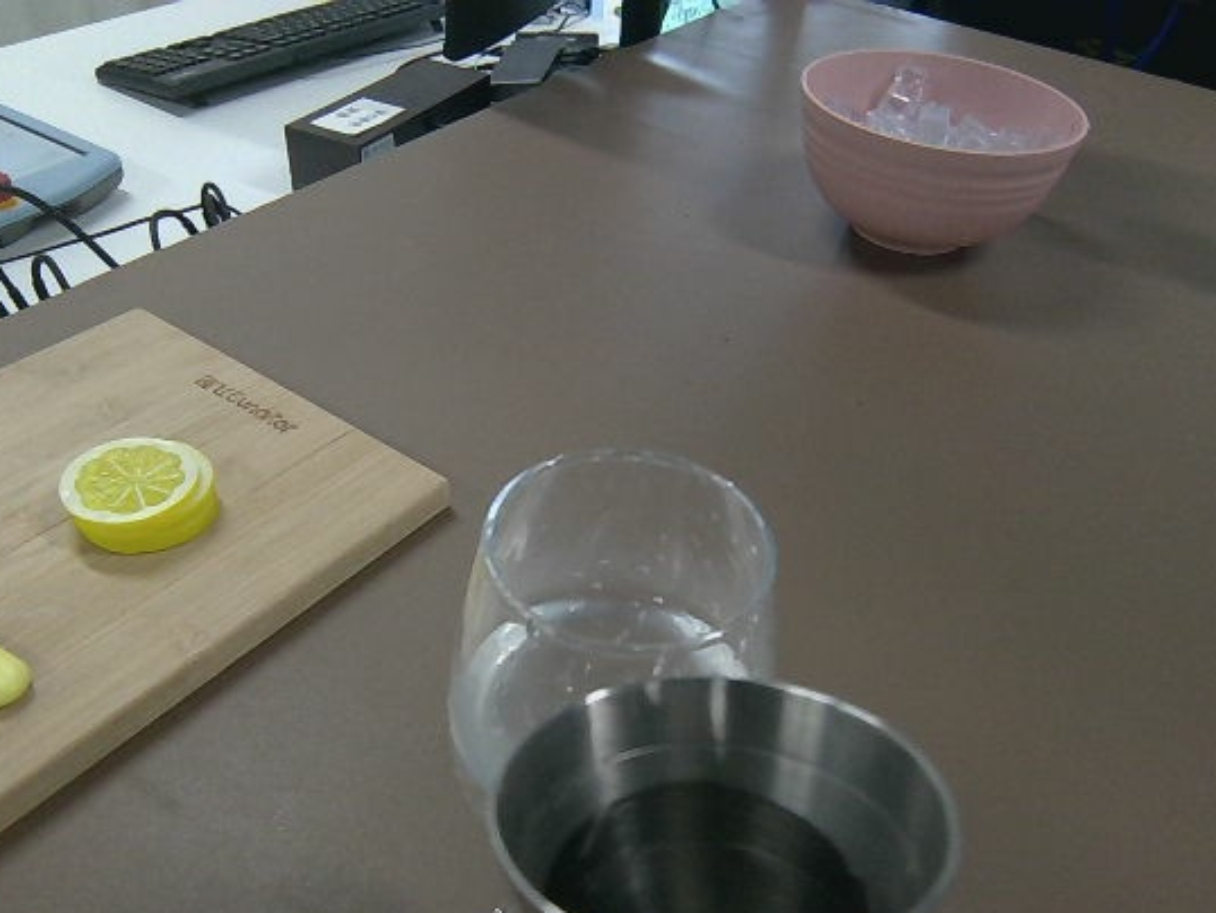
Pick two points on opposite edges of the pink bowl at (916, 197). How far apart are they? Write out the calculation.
Real span: about 17.3 cm
Edges: (805, 152), (1074, 152)
Span in the image = 1074 - 805 = 269 px
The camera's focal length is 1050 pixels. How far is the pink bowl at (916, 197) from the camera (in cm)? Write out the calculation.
Depth = focal length * real span / span in the image = 1050 * 17.3 / 269 = 67.5 cm
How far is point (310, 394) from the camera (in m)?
0.579
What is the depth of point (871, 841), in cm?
17.1
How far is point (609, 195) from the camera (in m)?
0.794
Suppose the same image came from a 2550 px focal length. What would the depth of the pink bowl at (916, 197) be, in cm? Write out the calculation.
Depth = focal length * real span / span in the image = 2550 * 17.3 / 269 = 164.0 cm
